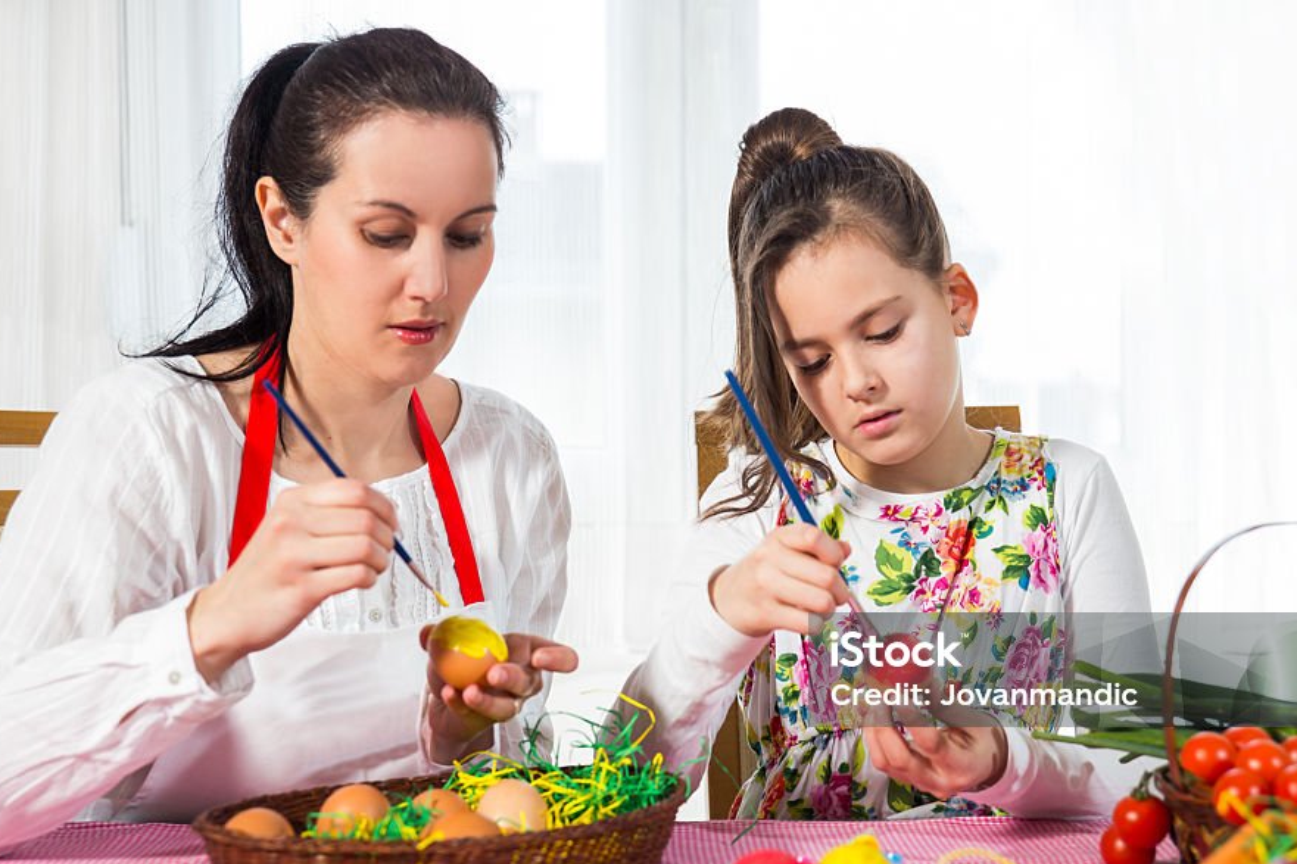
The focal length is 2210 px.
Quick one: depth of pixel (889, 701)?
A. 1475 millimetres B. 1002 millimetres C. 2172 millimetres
A
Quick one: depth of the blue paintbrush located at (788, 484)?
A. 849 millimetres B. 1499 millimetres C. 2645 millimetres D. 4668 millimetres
B
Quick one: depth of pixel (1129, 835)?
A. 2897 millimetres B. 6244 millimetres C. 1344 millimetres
C
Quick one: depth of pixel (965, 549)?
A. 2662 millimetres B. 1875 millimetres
B
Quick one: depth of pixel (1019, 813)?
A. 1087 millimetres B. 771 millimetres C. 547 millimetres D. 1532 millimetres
D
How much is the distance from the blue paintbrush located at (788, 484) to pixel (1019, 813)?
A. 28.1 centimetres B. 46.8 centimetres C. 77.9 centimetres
A
